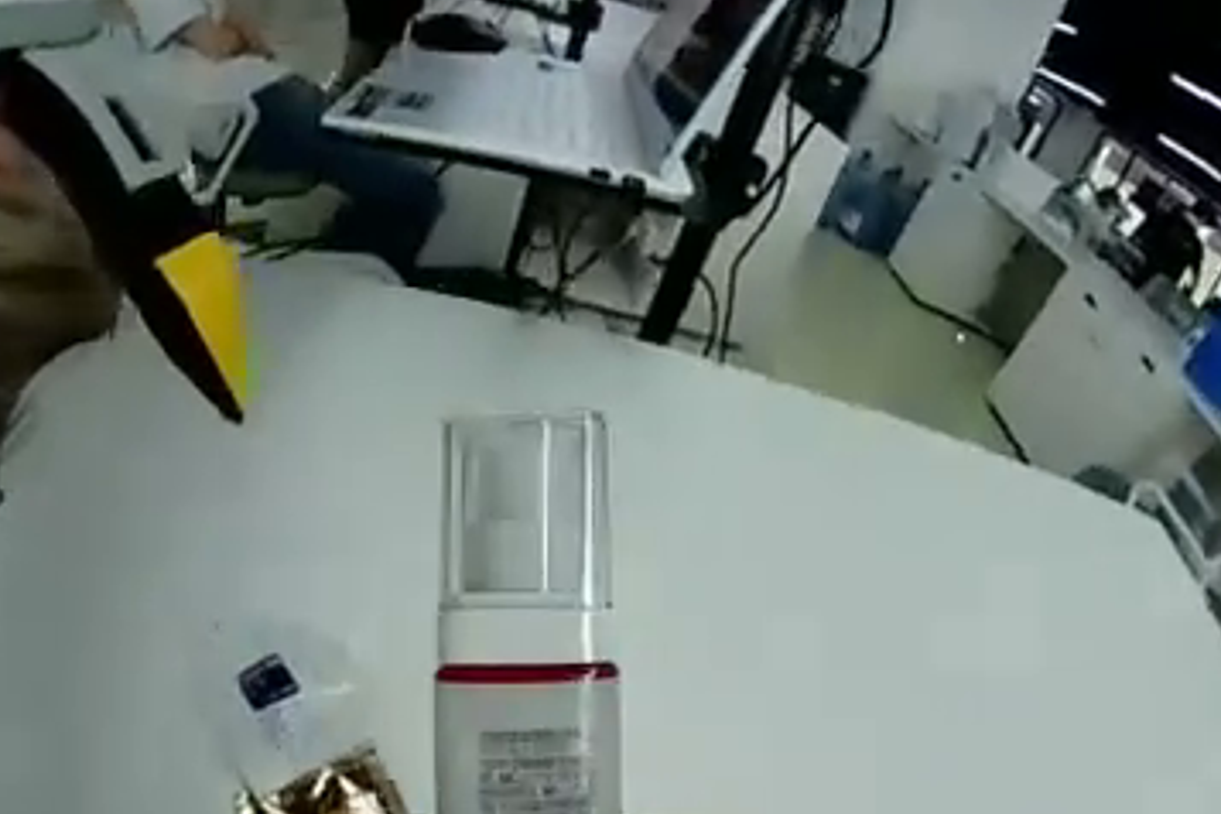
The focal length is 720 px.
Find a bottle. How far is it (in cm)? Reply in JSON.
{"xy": [528, 696], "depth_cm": 10.4}
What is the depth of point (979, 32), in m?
2.711
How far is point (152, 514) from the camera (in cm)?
32.1
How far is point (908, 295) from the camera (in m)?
3.096
